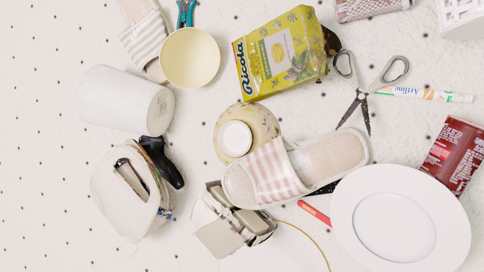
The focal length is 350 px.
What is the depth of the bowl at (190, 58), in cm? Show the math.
Edges: (189, 27), (189, 89)
Physical size ~ 12.4 cm
Size in the image = 89 - 27 = 62 px
Distance from the camera = focal length * physical size / size in the image = 350 * 12.4 / 62 = 70.0 cm
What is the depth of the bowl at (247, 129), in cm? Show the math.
Edges: (214, 150), (275, 117)
Physical size ~ 13.2 cm
Size in the image = sqrt((275 - 214)**2 + (150 - 117)**2) = 69 px
Distance from the camera = focal length * physical size / size in the image = 350 * 13.2 / 69 = 67.0 cm
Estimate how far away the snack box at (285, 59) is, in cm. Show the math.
Edges: (237, 69), (323, 37)
Physical size ~ 16.1 cm
Size in the image = sqrt((323 - 237)**2 + (69 - 37)**2) = 92 px
Distance from the camera = focal length * physical size / size in the image = 350 * 16.1 / 92 = 61.3 cm
